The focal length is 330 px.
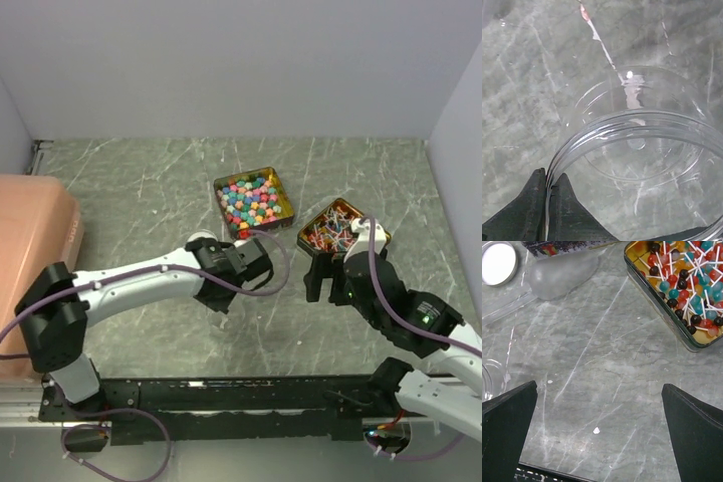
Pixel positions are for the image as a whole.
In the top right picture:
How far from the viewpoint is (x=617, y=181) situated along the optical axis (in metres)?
0.250

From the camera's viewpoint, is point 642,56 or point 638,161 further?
point 638,161

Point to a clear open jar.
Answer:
(669,184)

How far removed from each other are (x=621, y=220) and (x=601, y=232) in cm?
19.7

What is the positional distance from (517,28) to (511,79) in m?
0.035

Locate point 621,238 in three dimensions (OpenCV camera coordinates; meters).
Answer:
(0.016, 0.101, 0.277)

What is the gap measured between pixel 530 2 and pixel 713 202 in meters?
0.188

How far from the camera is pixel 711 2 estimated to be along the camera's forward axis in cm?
18.6

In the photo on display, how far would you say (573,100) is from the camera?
8.79 inches

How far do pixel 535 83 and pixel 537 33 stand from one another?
3.4cm

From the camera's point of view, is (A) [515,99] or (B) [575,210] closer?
(B) [575,210]

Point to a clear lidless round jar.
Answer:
(647, 176)

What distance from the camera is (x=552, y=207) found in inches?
3.73

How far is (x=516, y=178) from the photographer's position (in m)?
0.263

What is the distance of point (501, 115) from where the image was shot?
0.236 meters

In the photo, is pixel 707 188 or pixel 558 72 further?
pixel 707 188

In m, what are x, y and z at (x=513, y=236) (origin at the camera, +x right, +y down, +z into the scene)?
(-0.021, 0.027, 0.072)

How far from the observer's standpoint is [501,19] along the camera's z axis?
20.4 centimetres

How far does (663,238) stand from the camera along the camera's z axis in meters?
0.269
